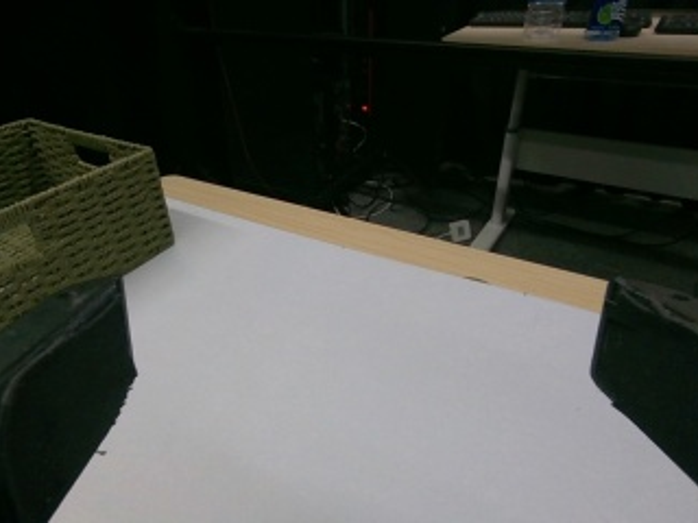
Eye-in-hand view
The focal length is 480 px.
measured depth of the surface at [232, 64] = 163.5 centimetres.
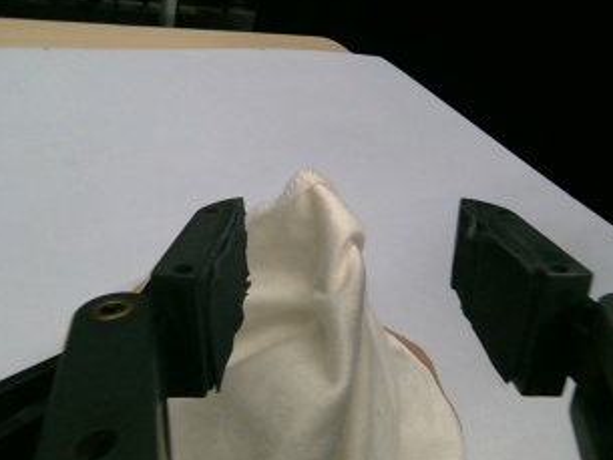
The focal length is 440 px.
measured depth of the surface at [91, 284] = 19.8 centimetres.
